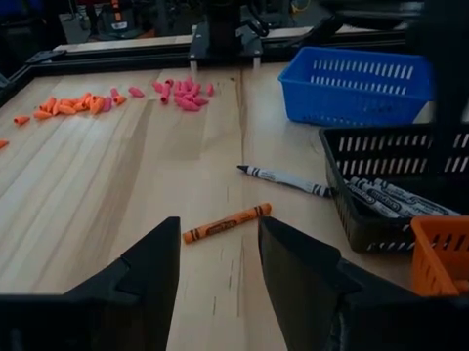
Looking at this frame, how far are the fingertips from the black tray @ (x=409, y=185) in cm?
25.7
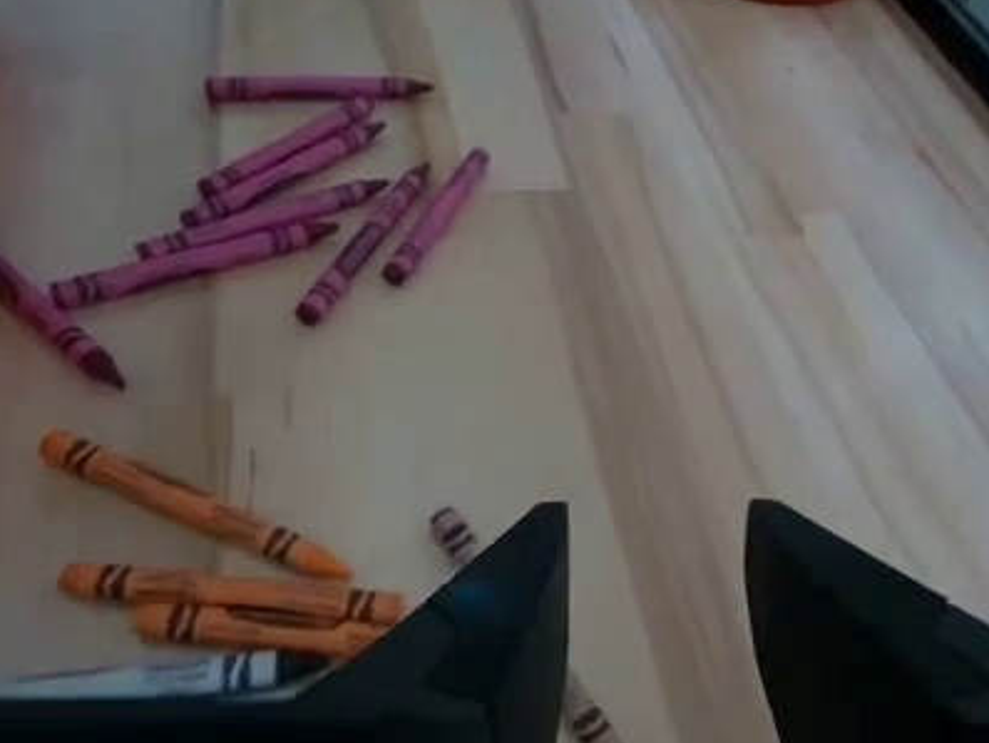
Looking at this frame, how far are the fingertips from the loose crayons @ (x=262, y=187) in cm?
24.2
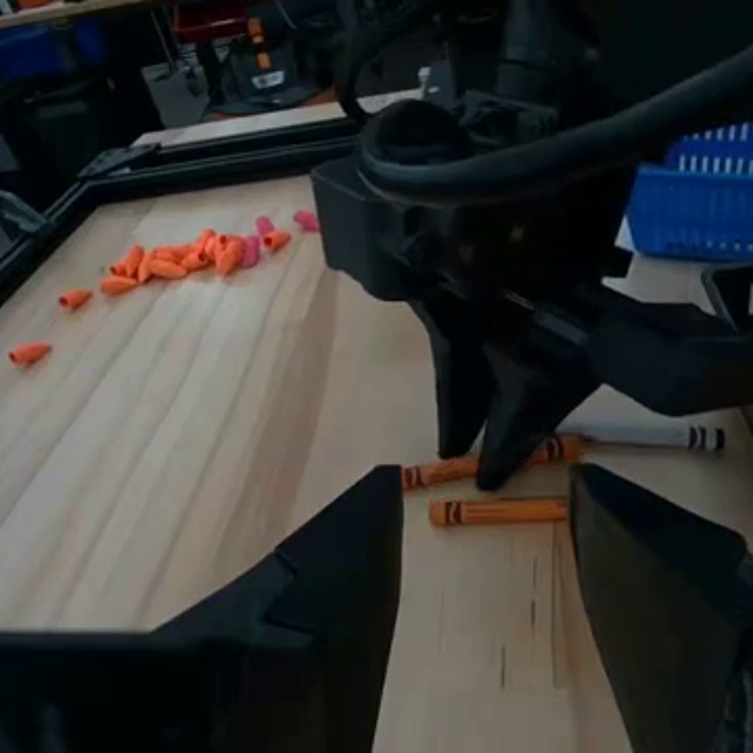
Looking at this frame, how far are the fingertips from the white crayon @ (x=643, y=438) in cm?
19.2
